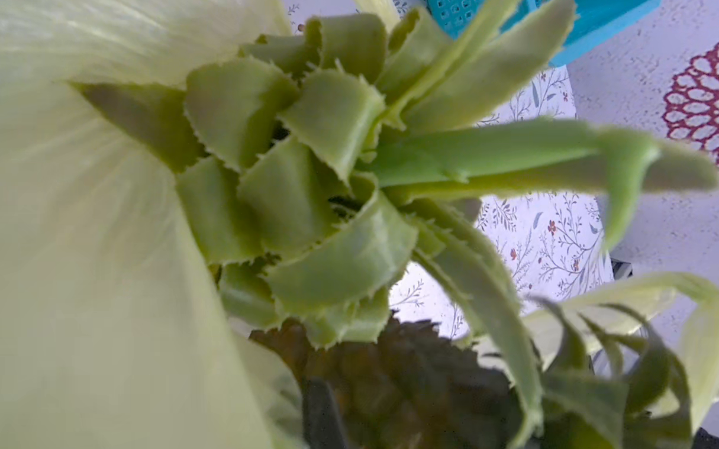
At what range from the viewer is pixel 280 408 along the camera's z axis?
0.085m

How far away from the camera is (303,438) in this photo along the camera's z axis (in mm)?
78

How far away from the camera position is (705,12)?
529mm

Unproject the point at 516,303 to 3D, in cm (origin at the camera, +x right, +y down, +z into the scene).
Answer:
(3.7, 1.7, 10.3)

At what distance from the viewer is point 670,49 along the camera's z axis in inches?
22.32

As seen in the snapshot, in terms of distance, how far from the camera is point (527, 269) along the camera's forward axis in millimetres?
482

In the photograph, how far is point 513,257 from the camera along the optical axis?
1.524 ft

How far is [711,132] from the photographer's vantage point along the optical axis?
0.583m

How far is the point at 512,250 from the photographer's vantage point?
1.516ft

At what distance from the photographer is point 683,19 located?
544 millimetres
